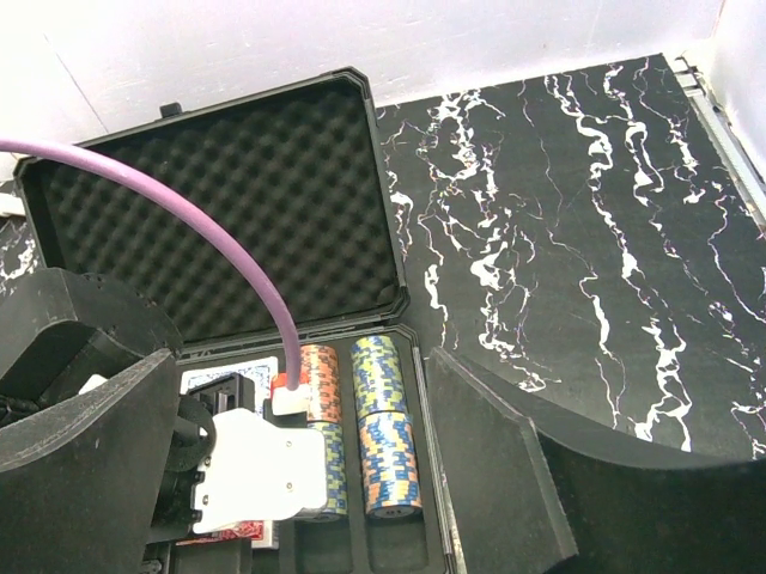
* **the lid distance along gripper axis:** 0.304 m
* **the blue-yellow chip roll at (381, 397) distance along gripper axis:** 0.111 m
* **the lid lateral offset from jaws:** 0.030 m left
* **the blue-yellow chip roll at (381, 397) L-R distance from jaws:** 0.058 m right
